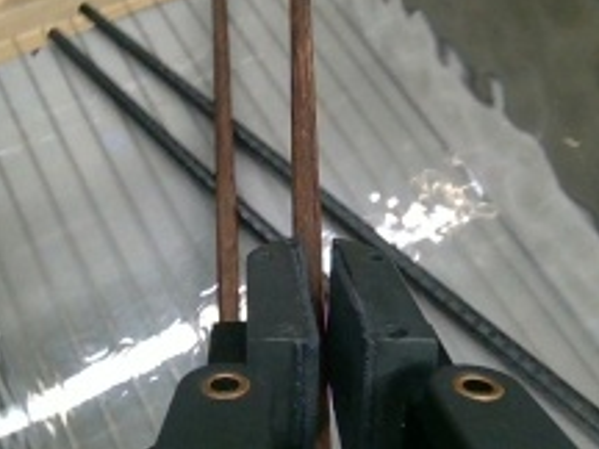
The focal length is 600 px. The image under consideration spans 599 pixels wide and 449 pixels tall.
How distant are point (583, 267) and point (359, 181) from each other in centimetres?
7.3

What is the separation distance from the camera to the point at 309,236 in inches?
4.07

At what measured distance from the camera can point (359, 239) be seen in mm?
182

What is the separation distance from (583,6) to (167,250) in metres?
0.186

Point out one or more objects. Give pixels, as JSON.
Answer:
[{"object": "brown chopstick", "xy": [303, 98]}]

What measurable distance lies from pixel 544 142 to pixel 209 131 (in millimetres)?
112

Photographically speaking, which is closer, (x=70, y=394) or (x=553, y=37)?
(x=70, y=394)

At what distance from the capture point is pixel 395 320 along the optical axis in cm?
8.0

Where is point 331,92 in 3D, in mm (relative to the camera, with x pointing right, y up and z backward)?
(10, 44, -206)

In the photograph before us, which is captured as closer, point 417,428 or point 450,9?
point 417,428

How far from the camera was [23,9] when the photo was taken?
204 mm

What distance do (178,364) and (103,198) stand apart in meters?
0.057

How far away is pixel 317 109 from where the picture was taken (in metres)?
0.202

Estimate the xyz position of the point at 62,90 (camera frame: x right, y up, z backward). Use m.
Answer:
(-0.079, 0.045, -0.196)

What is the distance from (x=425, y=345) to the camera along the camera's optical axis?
2.96 inches

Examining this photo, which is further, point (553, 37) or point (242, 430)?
point (553, 37)

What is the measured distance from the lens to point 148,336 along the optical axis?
6.38 inches

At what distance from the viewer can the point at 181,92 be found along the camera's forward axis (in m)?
0.198
